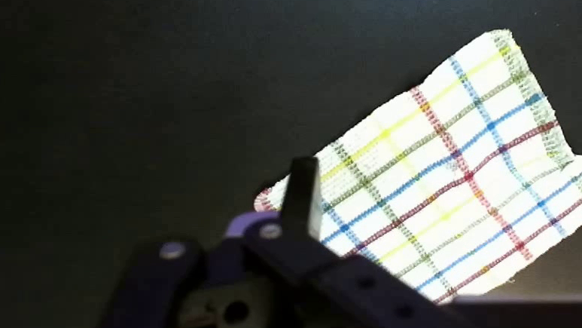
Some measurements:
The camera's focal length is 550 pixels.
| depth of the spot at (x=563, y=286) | 60.3 centimetres |
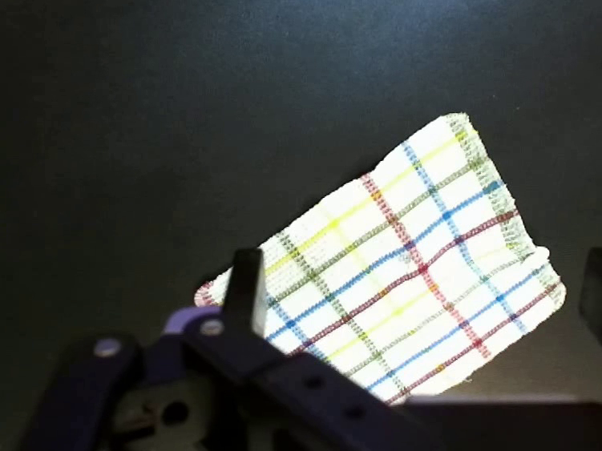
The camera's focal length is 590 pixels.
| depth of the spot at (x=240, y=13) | 43.5 centimetres |
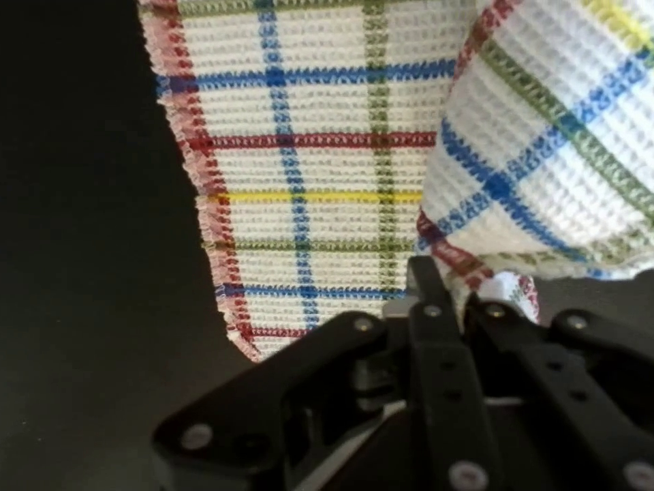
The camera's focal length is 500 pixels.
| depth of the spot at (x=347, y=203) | 23.8 centimetres |
